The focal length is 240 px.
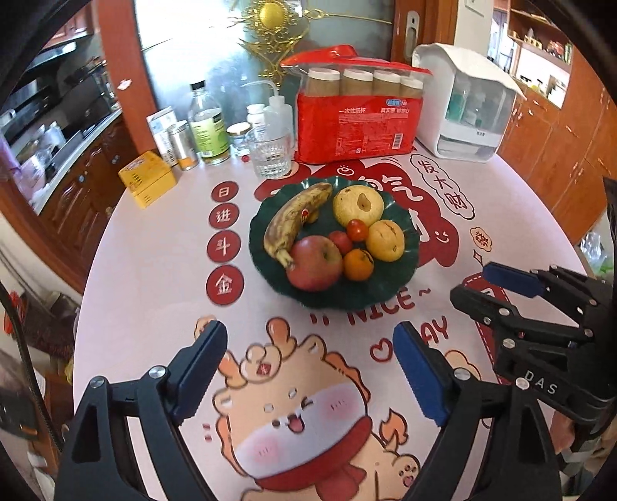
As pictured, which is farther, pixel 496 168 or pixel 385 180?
pixel 496 168

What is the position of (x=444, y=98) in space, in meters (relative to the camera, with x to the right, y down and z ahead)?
(0.296, -0.351, 0.355)

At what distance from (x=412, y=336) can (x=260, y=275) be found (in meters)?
0.243

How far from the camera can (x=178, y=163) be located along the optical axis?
48.9 centimetres

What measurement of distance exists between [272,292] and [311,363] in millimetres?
103

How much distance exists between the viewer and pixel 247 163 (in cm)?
47.1

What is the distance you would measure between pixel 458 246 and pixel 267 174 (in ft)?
1.213

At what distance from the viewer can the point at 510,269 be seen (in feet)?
0.441

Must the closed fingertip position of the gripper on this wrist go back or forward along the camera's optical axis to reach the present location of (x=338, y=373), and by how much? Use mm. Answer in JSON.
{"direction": "forward", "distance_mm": 112}

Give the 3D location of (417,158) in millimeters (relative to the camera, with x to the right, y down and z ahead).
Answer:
(261, -244, 483)

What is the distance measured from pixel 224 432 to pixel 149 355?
0.143m

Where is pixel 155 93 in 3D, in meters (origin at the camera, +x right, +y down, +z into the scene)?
(-0.366, -0.404, 0.374)

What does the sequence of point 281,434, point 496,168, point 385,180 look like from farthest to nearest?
point 496,168, point 385,180, point 281,434

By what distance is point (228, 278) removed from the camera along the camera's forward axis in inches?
12.32

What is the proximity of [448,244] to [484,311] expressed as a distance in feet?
0.869

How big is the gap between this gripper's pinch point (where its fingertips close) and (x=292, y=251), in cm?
14.5

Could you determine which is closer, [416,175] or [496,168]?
[416,175]

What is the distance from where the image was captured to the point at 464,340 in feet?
0.826

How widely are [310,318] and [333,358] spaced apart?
56 millimetres

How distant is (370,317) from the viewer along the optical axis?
10.97 inches

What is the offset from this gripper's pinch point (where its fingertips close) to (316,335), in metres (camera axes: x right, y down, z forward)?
(0.011, 0.052, 0.137)

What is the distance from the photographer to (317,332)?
0.270 m

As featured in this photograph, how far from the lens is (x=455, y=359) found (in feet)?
0.786

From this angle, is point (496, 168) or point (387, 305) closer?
point (387, 305)

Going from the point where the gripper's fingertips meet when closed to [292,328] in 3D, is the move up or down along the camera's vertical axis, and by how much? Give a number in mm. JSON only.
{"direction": "down", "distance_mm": 45}

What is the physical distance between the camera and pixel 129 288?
30.3 centimetres

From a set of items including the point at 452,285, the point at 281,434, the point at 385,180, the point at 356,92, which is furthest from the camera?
the point at 385,180
